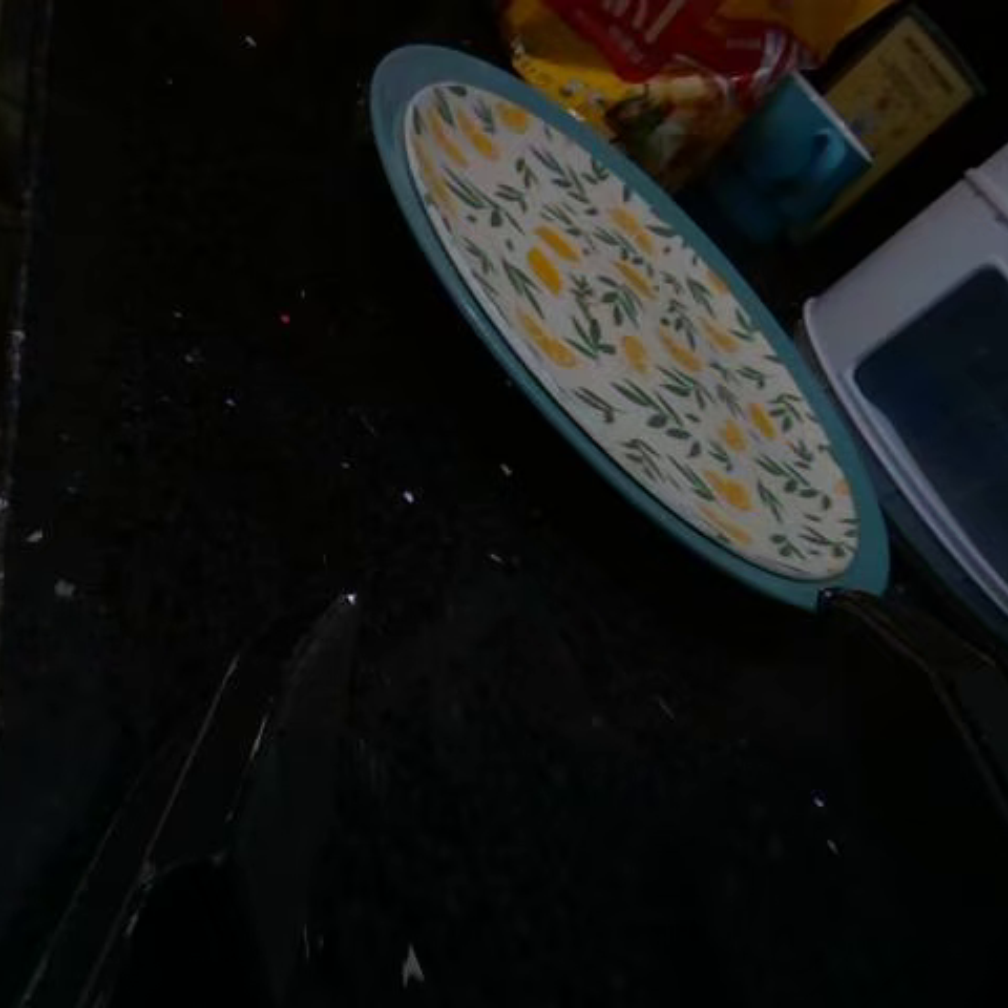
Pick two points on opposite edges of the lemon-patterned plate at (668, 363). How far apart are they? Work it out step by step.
Real span ~ 19.7 cm
Edges: (400, 83), (856, 559)
Span in pixels = sqrt((856 - 400)**2 + (559 - 83)**2) = 659 px
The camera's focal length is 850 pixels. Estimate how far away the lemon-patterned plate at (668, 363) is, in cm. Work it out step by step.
Distance = focal length * real span / span in pixels = 850 * 19.7 / 659 = 25.4 cm
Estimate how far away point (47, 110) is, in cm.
15.8
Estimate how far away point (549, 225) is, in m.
0.28
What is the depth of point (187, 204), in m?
0.17
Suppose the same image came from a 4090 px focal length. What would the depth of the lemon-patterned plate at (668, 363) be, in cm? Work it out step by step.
Distance = focal length * real span / span in pixels = 4090 * 19.7 / 659 = 122.3 cm
